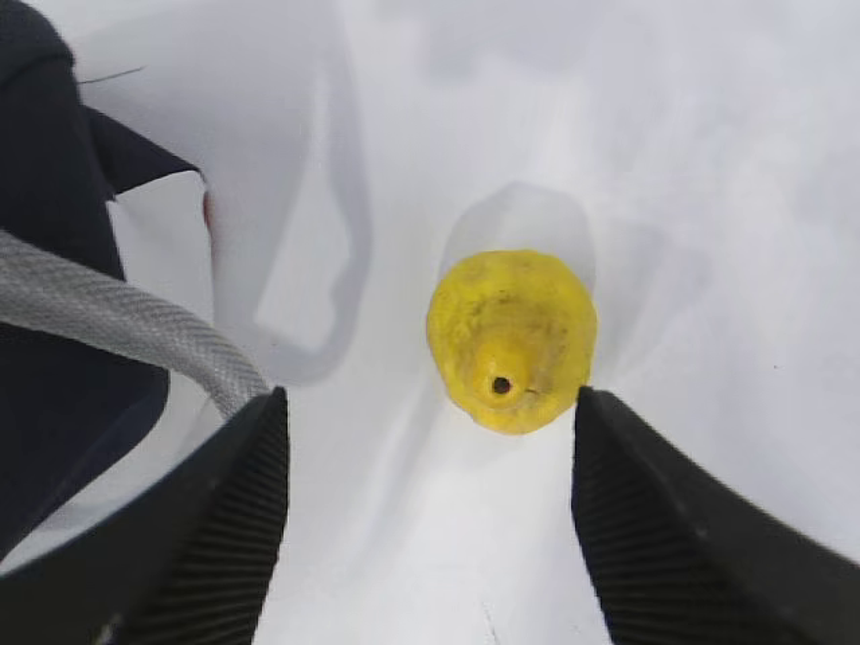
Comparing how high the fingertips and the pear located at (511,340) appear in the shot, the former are lower.
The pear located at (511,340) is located 10.2 centimetres from the end effector's fingertips.
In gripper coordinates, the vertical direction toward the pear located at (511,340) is down.
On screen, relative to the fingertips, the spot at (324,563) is lower.
